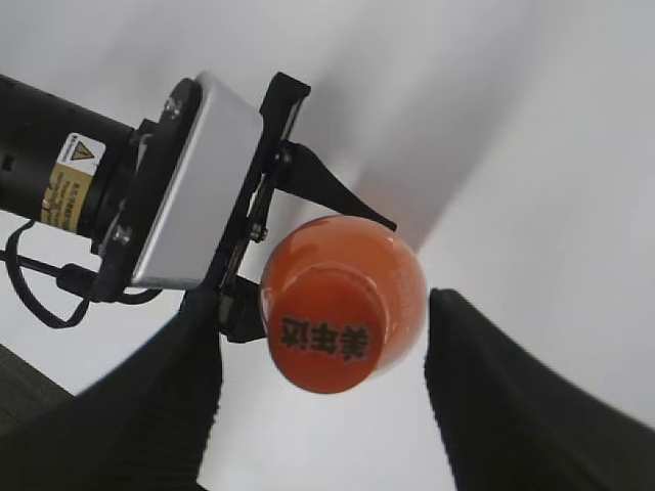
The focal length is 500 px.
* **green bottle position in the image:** no green bottle in this image
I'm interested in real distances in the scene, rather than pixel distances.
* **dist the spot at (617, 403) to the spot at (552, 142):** 7.1 inches
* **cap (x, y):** (322, 333)
